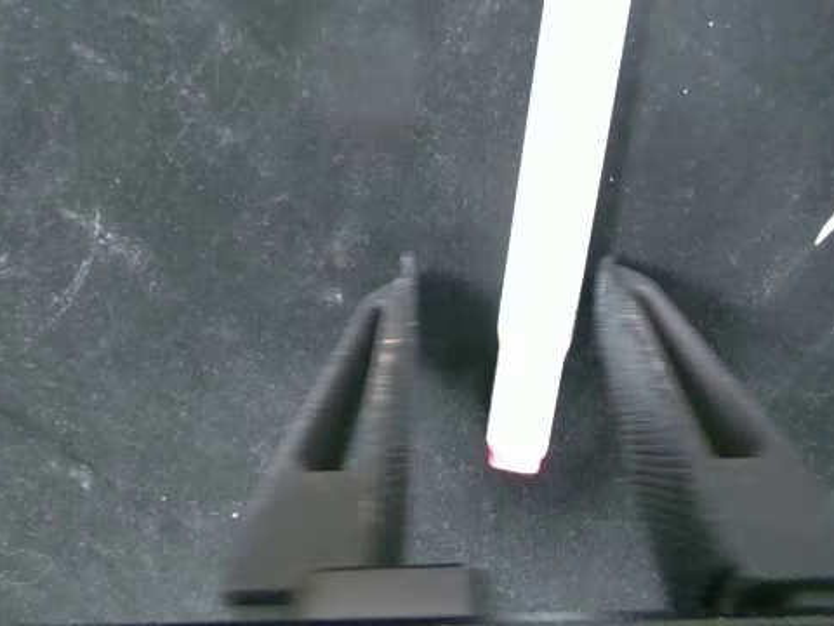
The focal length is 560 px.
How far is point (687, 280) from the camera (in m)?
0.123
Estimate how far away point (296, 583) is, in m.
0.065
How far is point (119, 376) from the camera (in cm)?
13.9
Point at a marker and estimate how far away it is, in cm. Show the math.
Pixel: (548, 226)
Edges: (512, 226), (589, 239)
Apparent span = √((589 − 512)² + (239 − 226)²) = 78 px
Physical span ≈ 1.7 cm
Depth = focal length × physical span / apparent span = 560 × 1.7 / 78 = 12.2 cm
